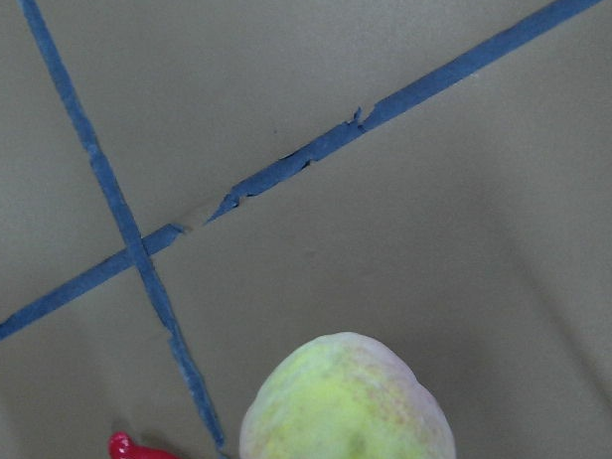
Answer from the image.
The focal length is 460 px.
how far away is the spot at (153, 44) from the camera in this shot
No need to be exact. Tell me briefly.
It's about 24 centimetres away.
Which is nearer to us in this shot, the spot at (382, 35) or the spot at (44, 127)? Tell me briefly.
The spot at (382, 35) is closer to the camera.
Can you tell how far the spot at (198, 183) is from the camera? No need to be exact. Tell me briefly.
23 centimetres or so.
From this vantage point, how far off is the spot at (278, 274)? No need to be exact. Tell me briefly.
Roughly 22 centimetres from the viewpoint.
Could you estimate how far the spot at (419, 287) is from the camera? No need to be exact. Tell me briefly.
Its depth is about 20 centimetres.
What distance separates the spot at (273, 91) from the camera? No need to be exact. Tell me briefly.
About 22 centimetres from the camera.
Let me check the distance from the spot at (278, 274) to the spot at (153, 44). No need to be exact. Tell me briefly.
Approximately 14 centimetres.
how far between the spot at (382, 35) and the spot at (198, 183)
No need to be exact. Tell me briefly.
Estimated: 11 centimetres.
